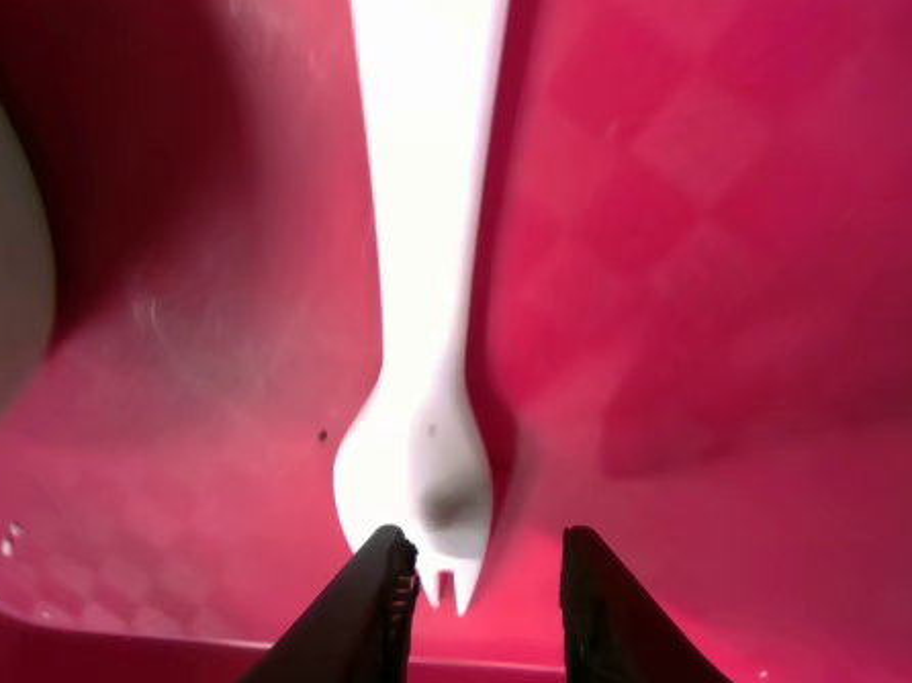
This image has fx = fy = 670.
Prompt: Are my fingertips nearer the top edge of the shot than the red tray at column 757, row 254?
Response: No

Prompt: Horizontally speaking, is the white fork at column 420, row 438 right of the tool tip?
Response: No

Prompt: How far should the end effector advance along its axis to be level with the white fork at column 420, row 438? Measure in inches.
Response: 0.7in

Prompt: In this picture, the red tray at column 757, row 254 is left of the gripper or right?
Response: Right

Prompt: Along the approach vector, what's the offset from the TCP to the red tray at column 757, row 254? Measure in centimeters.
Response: 0.8cm

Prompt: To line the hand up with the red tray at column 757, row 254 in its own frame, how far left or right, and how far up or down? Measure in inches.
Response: 1.4in right, 1.7in up

